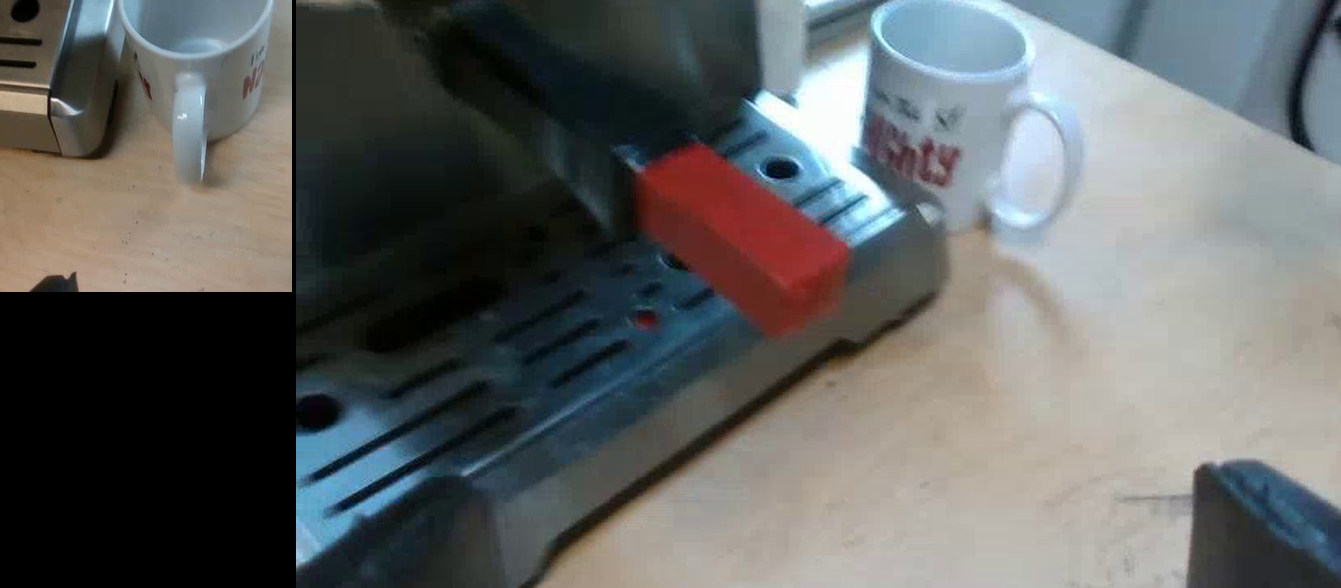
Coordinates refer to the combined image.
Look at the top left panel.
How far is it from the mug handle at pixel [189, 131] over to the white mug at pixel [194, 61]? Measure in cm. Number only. 3.4
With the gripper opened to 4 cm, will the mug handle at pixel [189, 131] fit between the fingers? yes
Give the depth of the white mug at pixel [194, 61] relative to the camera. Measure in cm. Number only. 23.3
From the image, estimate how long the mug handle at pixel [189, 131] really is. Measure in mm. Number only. 63
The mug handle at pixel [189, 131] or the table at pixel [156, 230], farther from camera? table
